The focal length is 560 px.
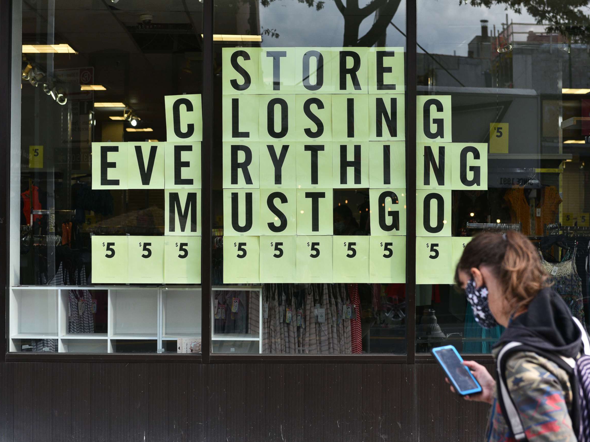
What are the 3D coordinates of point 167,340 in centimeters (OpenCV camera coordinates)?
(-111, 105, 496)

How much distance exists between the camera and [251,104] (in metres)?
4.90

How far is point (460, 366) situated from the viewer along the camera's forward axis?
6.80 feet

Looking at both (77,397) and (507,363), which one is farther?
(77,397)

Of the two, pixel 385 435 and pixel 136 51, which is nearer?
pixel 385 435

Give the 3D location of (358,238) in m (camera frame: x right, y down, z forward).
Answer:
(0.54, 0.15, 4.84)

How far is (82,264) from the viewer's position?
200 inches

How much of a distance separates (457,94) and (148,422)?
3.85 meters

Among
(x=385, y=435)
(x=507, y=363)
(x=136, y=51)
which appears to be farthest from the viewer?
(x=136, y=51)

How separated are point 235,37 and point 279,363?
2.81 meters

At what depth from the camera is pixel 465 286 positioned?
2025mm

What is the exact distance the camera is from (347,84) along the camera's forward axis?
4.88m

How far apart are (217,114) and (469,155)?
2.21 metres

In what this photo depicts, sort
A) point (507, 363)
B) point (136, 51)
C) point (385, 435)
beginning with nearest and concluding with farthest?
point (507, 363) → point (385, 435) → point (136, 51)

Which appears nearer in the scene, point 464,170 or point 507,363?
point 507,363

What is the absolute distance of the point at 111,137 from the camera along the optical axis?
16.4 ft

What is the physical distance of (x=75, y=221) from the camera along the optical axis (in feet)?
17.0

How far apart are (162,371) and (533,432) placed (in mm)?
3554

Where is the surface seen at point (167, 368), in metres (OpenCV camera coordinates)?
(-1.04, 1.21, 4.66)

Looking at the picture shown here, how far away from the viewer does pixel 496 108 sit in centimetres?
516

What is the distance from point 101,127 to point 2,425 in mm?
2671

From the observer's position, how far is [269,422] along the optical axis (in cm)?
462

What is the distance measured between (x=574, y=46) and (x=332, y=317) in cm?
333
